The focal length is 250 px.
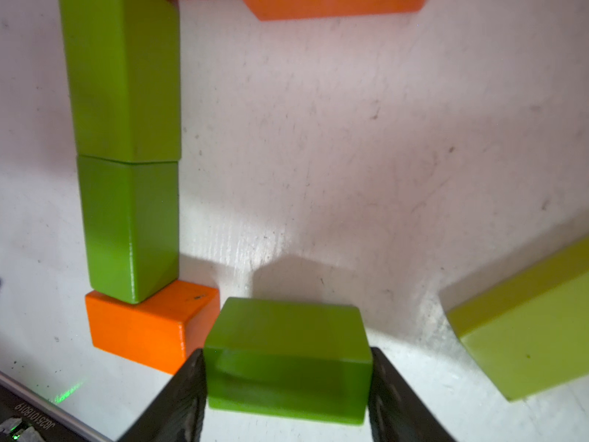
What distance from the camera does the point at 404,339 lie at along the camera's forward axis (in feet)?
0.369

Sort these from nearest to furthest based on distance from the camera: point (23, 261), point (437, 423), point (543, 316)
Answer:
point (437, 423), point (543, 316), point (23, 261)

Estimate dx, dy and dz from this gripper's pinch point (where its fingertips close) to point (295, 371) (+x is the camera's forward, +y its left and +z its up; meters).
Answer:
(-0.008, 0.000, 0.001)

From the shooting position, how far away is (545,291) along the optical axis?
8.0cm

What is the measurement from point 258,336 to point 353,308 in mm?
45

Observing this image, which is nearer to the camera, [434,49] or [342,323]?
[434,49]

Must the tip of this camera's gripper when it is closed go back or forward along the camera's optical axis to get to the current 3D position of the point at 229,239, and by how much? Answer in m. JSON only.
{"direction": "forward", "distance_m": 0.031}

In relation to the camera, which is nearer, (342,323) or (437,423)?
(437,423)

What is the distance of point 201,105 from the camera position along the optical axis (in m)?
0.113

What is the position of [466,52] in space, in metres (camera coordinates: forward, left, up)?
(0.082, -0.057, 0.052)

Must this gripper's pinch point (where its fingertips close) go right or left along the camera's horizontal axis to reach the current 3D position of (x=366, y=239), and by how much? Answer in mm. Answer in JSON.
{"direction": "right", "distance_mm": 31}

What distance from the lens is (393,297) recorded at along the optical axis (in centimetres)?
10.9

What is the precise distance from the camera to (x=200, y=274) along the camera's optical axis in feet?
0.451

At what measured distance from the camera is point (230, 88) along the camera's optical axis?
10.7cm

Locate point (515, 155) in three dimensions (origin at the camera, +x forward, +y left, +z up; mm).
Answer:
(85, -75, 21)

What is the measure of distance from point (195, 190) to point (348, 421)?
0.113 metres

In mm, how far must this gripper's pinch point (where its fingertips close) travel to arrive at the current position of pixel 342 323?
24

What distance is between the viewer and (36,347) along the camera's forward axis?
203 mm

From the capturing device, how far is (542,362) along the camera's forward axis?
8.6 centimetres

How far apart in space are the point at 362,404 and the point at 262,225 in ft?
0.254

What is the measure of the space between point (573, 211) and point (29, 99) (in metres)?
0.264

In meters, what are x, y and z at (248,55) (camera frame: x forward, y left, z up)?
(0.101, 0.019, 0.063)

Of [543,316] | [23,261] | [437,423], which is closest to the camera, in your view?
[437,423]

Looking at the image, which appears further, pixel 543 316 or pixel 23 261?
pixel 23 261

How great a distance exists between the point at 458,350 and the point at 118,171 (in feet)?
0.531

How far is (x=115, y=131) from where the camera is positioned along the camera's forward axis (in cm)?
9.9

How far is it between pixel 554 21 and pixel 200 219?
14.9cm
